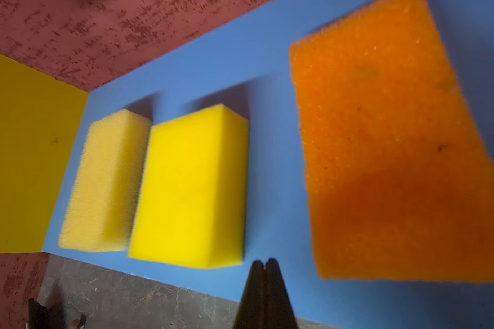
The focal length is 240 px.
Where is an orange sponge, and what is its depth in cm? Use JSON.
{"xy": [412, 207], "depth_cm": 8.9}
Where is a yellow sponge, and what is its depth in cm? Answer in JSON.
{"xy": [191, 206], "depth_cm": 13.5}
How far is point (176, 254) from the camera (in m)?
0.130
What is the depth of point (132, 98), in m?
0.277
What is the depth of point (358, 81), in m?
0.115
